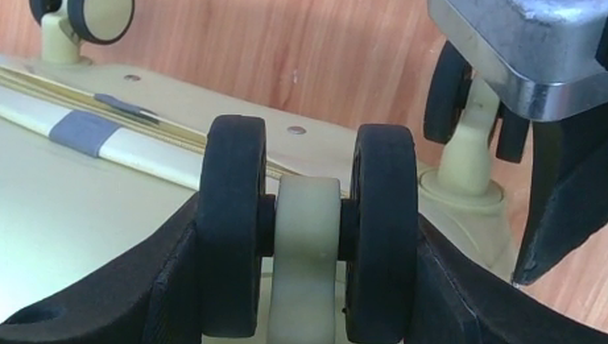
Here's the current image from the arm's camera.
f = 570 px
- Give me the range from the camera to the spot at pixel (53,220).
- 23.6 cm
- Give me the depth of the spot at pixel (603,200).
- 19.6 cm
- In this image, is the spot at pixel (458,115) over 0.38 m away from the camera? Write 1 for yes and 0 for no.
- 0
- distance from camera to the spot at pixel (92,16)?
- 36.3 cm
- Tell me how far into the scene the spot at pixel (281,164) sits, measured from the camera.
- 25.0 cm
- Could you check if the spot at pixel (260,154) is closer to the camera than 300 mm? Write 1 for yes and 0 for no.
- 1
